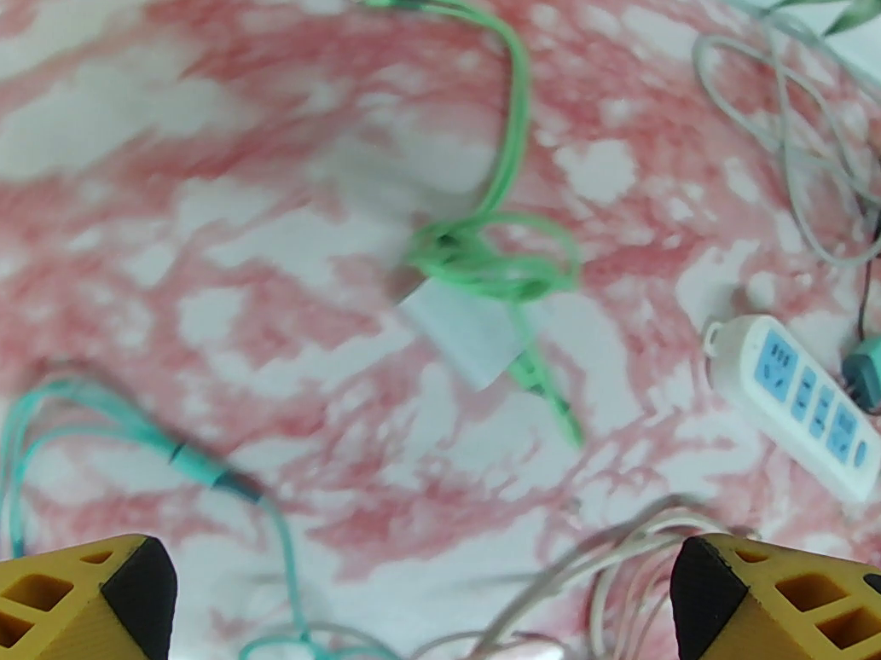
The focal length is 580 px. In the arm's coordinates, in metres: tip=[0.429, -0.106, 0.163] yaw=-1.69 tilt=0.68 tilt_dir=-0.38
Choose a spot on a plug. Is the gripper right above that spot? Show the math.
Plug: pixel (871, 371)
Spot straight below the gripper: (318, 461)
Error right in the image: about 0.372 m
Error up in the image: about 0.026 m
Image right, in the arm's axes = (cos(yaw), sin(yaw)) = (cos(-1.69), sin(-1.69)) = (-0.119, -0.993)
Image up, in the arm's axes = (-sin(yaw), cos(yaw)) = (0.993, -0.119)
Move = error right * image right + error up * image up = 0.372 * (-0.119, -0.993) + 0.026 * (0.993, -0.119) = (-0.018, -0.372) m
Goal = tip + move = (0.429, -0.106) + (-0.018, -0.372) = (0.411, -0.478) m
Distance to move = sqrt((-0.018)^2 + (-0.372)^2) = 0.372 m
Lined up (within 0.02 m)? 0.372 >= 0.02, so no
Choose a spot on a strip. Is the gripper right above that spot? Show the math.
Strip: pixel (794, 402)
Spot straight below the gripper: (318, 461)
Error right in the image: about 0.265 m
Error up in the image: about 0.014 m
Image right, in the arm's axes = (cos(yaw), sin(yaw)) = (cos(-1.69), sin(-1.69)) = (-0.119, -0.993)
Image up, in the arm's axes = (-sin(yaw), cos(yaw)) = (0.993, -0.119)
Move = error right * image right + error up * image up = 0.265 * (-0.119, -0.993) + 0.014 * (0.993, -0.119) = (-0.018, -0.265) m
Goal = tip + move = (0.429, -0.106) + (-0.018, -0.265) = (0.411, -0.371) m
Distance to move = sqrt((-0.018)^2 + (-0.265)^2) = 0.266 m
Lined up (within 0.02 m)? 0.266 >= 0.02, so no
